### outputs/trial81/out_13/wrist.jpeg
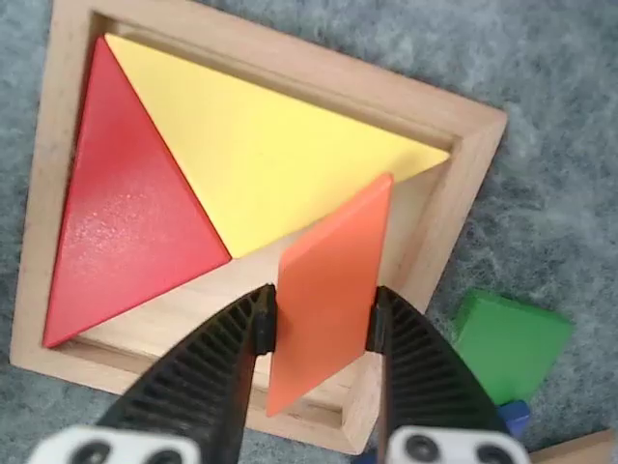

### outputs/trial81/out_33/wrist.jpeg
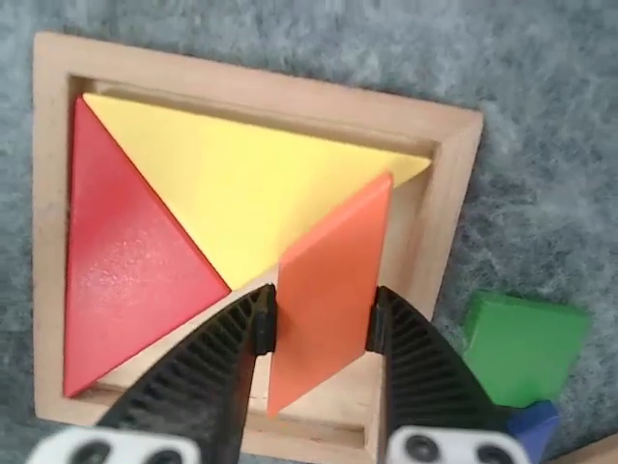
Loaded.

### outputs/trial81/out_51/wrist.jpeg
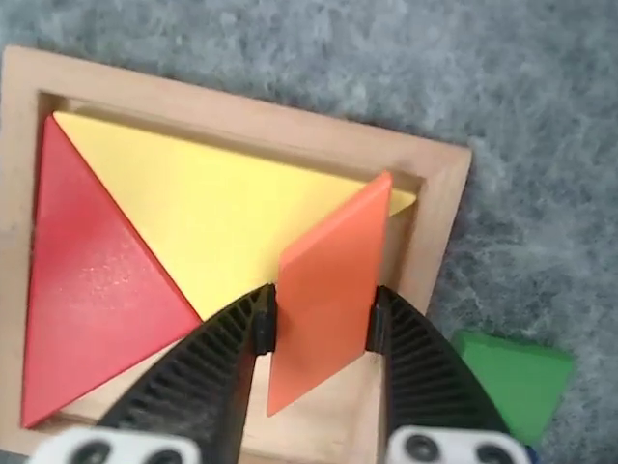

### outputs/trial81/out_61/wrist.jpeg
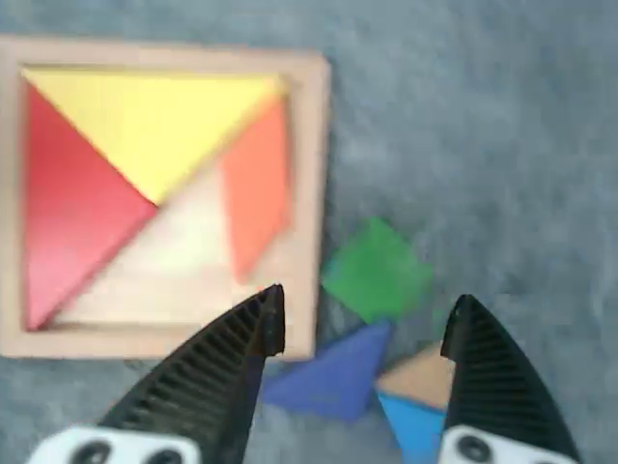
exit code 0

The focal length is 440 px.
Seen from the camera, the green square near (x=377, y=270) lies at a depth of 0.178 meters.
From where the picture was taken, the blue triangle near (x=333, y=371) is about 0.181 meters away.
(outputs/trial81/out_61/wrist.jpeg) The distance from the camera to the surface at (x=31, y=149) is 0.169 meters.
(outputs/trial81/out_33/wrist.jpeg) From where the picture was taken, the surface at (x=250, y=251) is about 0.135 meters away.
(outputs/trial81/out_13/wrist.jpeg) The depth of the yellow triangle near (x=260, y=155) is 0.127 meters.
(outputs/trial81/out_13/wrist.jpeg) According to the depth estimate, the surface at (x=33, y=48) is 0.127 meters from the camera.
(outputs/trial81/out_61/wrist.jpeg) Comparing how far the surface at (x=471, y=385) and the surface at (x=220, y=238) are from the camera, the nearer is the surface at (x=471, y=385).
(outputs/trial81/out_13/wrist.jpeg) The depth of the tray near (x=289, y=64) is 0.118 meters.
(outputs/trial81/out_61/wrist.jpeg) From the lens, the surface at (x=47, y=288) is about 0.176 meters away.
